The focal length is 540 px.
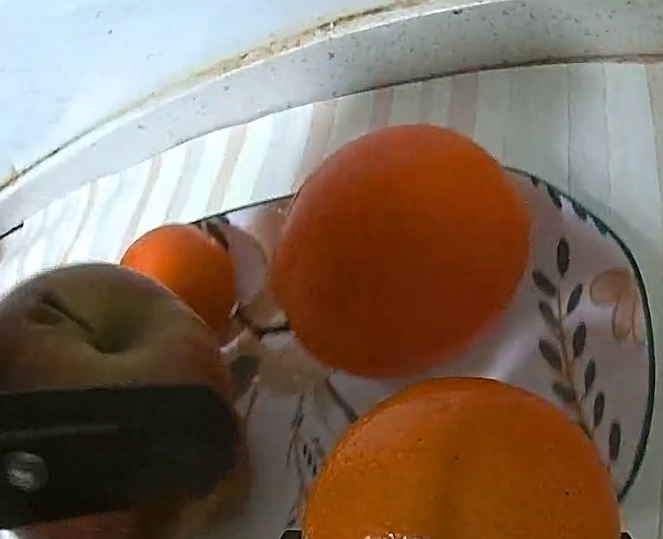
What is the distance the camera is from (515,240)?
0.488 ft

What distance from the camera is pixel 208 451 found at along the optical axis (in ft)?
0.273

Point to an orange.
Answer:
[459,535]

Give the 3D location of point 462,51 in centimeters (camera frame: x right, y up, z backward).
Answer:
(5.9, 11.4, -25.5)

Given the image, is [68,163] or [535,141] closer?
[535,141]

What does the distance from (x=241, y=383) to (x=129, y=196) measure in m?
0.210

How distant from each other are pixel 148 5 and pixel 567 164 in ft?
0.781

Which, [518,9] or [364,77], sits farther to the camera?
[364,77]

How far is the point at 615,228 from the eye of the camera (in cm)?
18.8

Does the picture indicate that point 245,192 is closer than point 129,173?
Yes

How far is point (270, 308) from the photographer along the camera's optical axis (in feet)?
0.802

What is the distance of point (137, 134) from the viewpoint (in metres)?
0.360

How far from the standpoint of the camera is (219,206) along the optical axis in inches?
12.28

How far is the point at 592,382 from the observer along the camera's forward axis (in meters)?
0.152

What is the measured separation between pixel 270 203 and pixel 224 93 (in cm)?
11.2

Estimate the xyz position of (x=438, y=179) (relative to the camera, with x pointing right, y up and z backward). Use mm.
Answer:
(28, 25, -144)

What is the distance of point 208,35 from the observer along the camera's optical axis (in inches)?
11.41

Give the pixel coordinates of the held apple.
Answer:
(101, 334)
